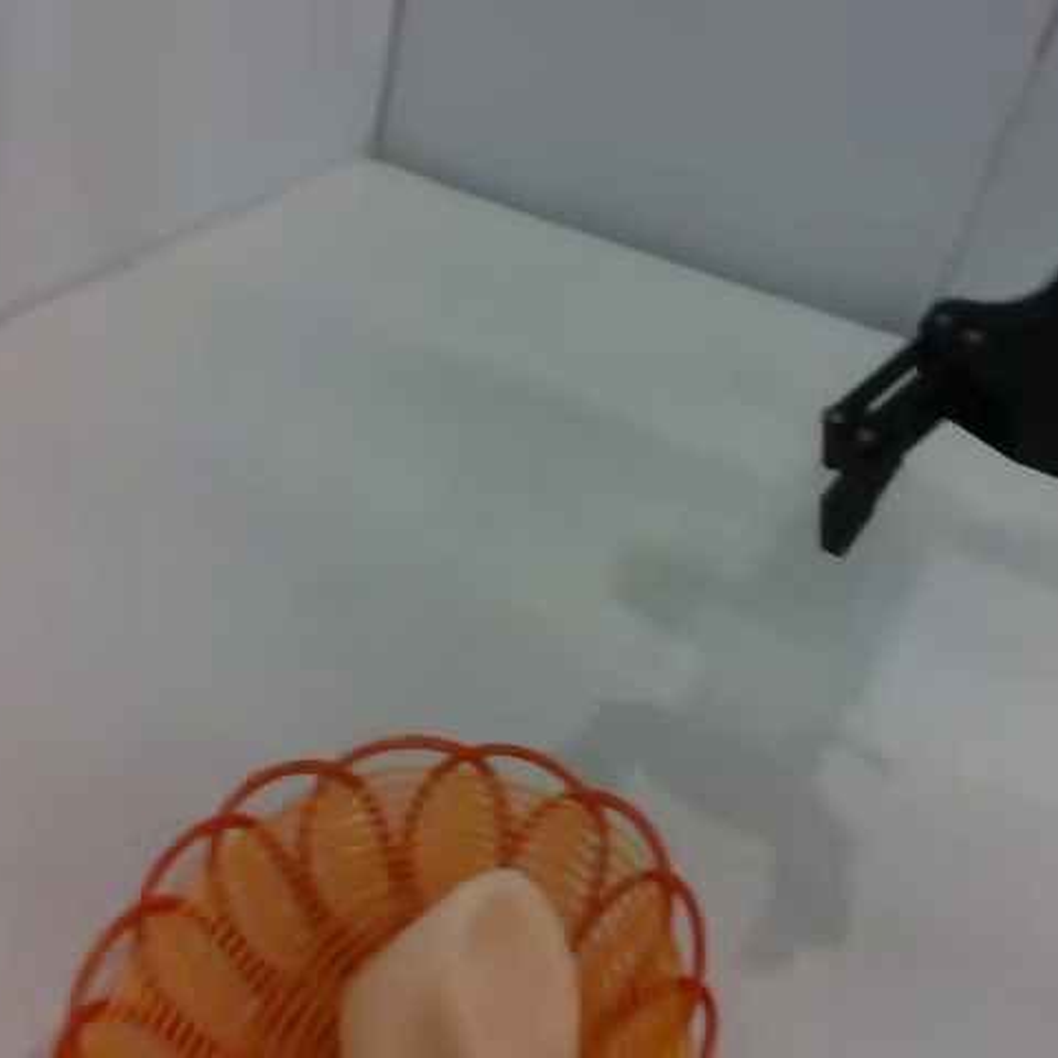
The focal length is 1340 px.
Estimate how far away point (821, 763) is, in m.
0.476
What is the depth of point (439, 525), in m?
0.543
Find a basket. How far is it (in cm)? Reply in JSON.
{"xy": [278, 895], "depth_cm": 33.3}
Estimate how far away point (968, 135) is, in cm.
79.9
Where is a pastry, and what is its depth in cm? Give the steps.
Location: (466, 968)
Edge pixels: (369, 963), (574, 963)
Apparent size = 574 - 369 = 205 px
Actual size: about 4.7 cm
Depth = focal length * actual size / apparent size = 1340 * 4.7 / 205 = 30.7 cm
